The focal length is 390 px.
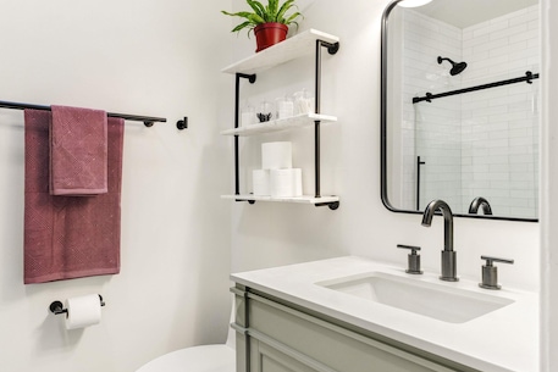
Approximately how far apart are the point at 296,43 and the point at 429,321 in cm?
116

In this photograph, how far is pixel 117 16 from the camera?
72.3 inches

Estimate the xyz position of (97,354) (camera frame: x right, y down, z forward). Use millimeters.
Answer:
(-836, 773, 1737)

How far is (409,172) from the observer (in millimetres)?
1384

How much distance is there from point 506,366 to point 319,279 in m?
0.58

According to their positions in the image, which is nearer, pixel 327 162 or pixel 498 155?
pixel 498 155

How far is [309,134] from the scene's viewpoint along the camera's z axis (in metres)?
1.73

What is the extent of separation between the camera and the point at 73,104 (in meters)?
1.70

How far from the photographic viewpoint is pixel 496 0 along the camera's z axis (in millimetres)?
1201

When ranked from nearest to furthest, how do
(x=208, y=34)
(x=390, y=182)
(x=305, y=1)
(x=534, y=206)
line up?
(x=534, y=206) → (x=390, y=182) → (x=305, y=1) → (x=208, y=34)

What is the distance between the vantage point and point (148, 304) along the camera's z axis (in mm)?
1905

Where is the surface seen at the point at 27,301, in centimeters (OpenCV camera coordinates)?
(-106, 49, 158)

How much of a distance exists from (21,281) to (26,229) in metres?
0.23

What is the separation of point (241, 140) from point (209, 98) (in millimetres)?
298

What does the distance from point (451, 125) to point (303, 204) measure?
2.28ft

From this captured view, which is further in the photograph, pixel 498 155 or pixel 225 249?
pixel 225 249

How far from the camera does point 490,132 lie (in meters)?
1.20

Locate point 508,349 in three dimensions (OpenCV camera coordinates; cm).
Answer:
(40, 28, 71)

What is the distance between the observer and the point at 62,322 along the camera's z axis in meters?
1.66

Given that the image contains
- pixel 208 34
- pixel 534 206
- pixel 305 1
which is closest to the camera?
pixel 534 206

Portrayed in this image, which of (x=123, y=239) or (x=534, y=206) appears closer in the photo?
(x=534, y=206)

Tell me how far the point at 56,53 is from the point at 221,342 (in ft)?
5.54

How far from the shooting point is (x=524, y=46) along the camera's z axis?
113cm
